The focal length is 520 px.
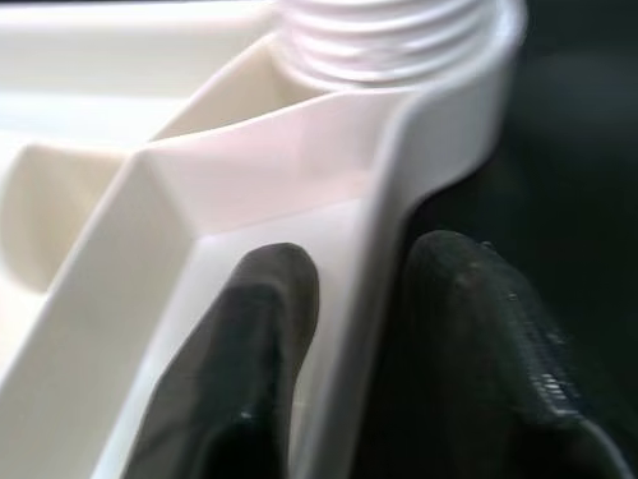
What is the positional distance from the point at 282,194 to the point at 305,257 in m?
0.049

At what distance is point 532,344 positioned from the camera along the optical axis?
62 millimetres

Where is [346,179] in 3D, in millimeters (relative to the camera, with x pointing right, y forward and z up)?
(7, 128, 15)

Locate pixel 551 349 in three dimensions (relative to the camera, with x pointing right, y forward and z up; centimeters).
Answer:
(2.8, 6.1, -1.3)

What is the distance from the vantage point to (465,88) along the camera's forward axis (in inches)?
4.55

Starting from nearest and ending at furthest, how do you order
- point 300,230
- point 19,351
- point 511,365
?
point 511,365 < point 19,351 < point 300,230

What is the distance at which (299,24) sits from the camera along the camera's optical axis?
4.43 inches

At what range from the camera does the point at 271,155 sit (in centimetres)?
13.2

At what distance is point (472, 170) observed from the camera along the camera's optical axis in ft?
0.460

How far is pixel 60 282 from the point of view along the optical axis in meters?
0.108

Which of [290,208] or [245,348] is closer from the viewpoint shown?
[245,348]

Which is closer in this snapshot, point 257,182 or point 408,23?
point 408,23

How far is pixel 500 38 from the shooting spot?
11.8cm

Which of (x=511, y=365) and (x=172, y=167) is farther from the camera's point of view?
(x=172, y=167)

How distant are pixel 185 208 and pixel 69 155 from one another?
0.122 feet

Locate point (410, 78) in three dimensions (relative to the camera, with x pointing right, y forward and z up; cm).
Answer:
(2.0, 11.1, 3.5)

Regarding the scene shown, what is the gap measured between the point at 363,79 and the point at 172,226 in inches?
2.50

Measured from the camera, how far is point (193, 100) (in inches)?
5.93

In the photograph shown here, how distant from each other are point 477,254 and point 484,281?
0.012m

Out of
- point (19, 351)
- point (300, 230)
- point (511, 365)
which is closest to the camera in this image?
point (511, 365)

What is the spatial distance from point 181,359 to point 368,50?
7.5 cm

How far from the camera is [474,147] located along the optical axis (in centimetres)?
13.4

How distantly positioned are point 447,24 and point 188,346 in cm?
8.2
